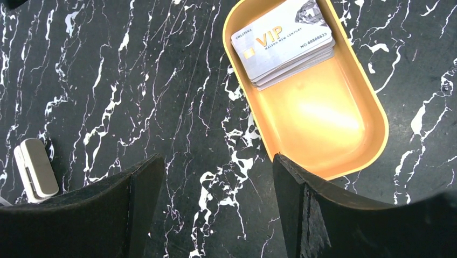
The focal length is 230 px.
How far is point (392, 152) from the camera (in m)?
0.220
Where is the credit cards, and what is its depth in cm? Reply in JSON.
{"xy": [284, 42], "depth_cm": 22.6}
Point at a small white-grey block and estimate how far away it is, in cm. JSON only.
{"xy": [36, 169], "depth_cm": 37.5}
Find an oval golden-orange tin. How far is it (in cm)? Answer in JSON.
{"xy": [323, 118], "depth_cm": 23.7}
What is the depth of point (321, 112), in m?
0.238
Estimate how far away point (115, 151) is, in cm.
34.5
